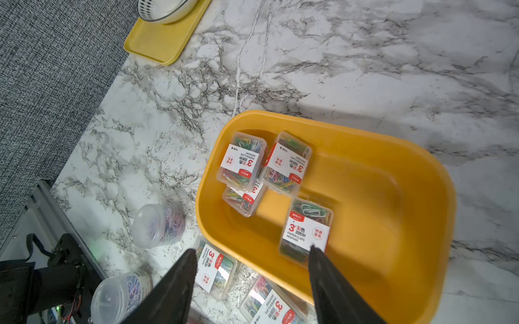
Question: How far laterally do the gripper fingers have to travel to be aligned with the lone pack at (305, 224), in m? Digits only. Count left as positive.
Answer: -0.062

Question: Measure the gap from the fingertips to the paper clips at (286, 163). In m, please. Digits only.
Answer: 0.153

Question: Tell me the sideways offset of the storage box at (407, 224) relative to the end effector. In m, please. Digits only. Use signs: + is left.
Answer: -0.165

Question: How far must you still advance to be level with the storage box at (407, 224), in m? Digits only.
Answer: 0.083

